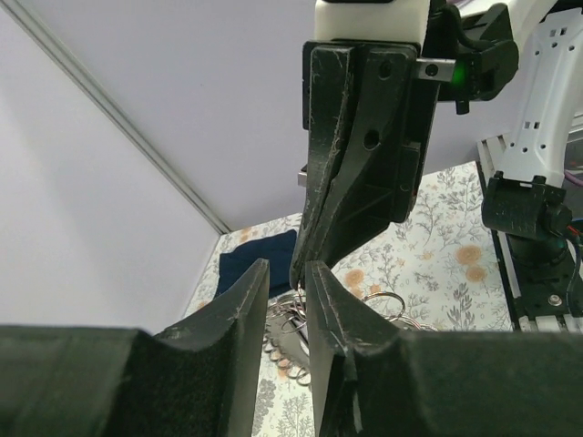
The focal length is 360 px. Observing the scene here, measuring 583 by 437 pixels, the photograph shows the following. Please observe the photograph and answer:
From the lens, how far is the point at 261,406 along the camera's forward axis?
0.583 metres

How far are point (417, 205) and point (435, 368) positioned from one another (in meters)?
0.721

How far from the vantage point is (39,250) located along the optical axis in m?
0.669

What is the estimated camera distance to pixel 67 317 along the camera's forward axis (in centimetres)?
68.3

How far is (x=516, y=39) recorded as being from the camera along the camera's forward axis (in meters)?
0.290

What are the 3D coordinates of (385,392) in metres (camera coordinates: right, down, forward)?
(0.011, 0.020, 0.043)

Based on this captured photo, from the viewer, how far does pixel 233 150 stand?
0.893 metres

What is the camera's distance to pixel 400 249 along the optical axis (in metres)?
0.657

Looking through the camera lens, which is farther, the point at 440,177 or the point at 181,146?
the point at 181,146

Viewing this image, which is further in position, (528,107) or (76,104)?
(76,104)

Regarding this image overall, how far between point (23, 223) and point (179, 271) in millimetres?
371

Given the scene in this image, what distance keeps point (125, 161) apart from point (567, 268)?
0.904 metres

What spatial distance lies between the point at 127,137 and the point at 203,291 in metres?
0.439

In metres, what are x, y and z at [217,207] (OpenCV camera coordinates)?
(-0.227, -0.048, 1.050)

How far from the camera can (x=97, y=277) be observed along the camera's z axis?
74.9 cm

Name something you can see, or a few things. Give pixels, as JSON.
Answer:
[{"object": "rings", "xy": [293, 326]}]

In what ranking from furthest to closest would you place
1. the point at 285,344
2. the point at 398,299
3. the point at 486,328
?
the point at 285,344, the point at 398,299, the point at 486,328

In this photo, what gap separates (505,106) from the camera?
688 millimetres
